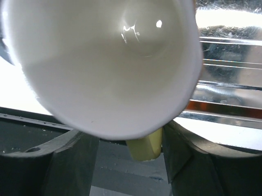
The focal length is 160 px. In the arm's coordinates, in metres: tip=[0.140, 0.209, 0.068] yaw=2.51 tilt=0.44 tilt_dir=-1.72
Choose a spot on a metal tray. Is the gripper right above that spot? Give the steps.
Metal tray: pixel (229, 53)
Spot straight below the gripper: (139, 94)
Error right in the picture ≈ 0.086 m
Error up in the picture ≈ 0.054 m
Picture right, in the arm's axes = (cos(yaw), sin(yaw)) = (cos(2.51), sin(2.51)) = (-0.807, 0.590)
Picture up, in the arm's axes = (-sin(yaw), cos(yaw)) = (-0.590, -0.807)
Move = error right × picture right + error up × picture up = 0.086 × (-0.807, 0.590) + 0.054 × (-0.590, -0.807) = (-0.101, 0.007) m
New position = tip + move = (0.140, 0.209) + (-0.101, 0.007) = (0.039, 0.216) m
Distance to move = √((-0.101)² + 0.007²) = 0.101 m
Lined up (within 0.02 m)? 0.101 ≥ 0.02, so no
